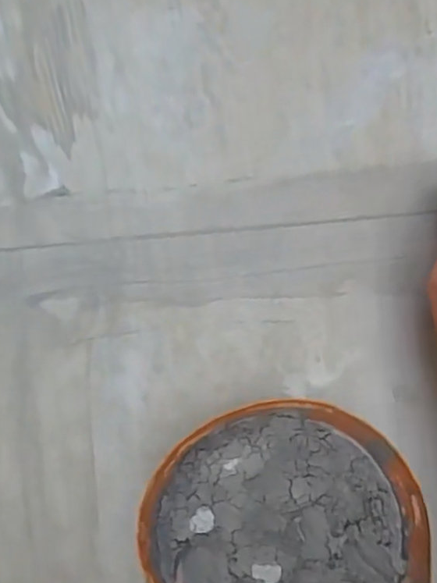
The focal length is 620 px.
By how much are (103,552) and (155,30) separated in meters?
0.375

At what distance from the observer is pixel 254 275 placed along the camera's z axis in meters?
0.450

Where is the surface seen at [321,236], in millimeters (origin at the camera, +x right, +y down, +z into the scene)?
(72, -35, 453)

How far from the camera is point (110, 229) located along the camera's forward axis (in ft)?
1.482

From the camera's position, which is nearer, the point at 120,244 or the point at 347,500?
the point at 347,500

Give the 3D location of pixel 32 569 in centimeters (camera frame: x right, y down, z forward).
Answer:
(-13.0, 19.3, 39.7)

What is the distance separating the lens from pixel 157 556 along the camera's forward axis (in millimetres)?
387

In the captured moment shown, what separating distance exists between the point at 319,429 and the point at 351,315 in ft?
0.278

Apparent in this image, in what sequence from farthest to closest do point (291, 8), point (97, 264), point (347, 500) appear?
point (291, 8) > point (97, 264) > point (347, 500)

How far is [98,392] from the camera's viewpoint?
426 mm

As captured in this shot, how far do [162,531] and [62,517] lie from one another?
72 millimetres

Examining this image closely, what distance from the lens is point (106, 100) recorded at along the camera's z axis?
473mm

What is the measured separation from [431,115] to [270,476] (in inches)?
11.07

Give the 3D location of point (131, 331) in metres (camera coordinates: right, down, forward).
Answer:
(-0.062, 0.030, 0.434)

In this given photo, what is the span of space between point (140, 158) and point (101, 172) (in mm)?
30

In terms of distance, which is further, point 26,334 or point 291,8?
point 291,8

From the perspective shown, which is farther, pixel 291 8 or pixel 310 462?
pixel 291 8

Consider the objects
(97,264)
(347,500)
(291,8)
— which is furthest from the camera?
(291,8)

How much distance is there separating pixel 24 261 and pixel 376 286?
0.249 m

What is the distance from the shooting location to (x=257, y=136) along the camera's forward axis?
1.550 feet

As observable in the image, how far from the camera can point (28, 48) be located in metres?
0.481

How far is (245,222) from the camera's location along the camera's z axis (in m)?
0.459

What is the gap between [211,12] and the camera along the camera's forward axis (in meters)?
0.492
